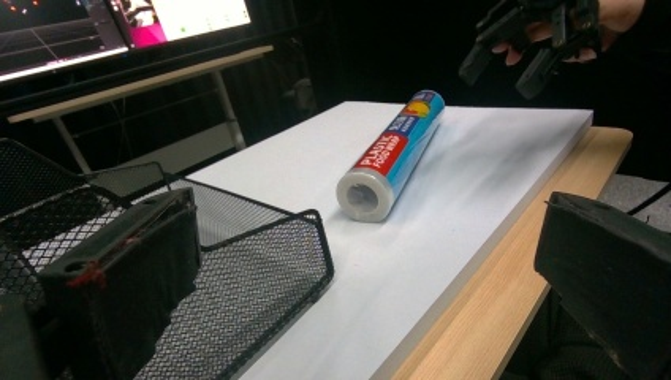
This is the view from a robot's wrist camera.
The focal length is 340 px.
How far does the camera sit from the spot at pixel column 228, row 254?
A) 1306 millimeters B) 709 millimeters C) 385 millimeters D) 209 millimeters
D) 209 millimeters
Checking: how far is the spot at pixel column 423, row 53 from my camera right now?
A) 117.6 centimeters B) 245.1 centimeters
A) 117.6 centimeters
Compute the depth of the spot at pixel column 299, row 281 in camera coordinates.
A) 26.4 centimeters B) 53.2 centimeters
A) 26.4 centimeters
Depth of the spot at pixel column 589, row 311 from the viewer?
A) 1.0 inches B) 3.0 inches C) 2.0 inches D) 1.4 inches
B) 3.0 inches
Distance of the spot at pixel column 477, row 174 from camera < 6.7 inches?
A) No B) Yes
A) No
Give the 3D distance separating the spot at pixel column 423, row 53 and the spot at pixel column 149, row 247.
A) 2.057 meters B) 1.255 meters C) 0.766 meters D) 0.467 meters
B) 1.255 meters
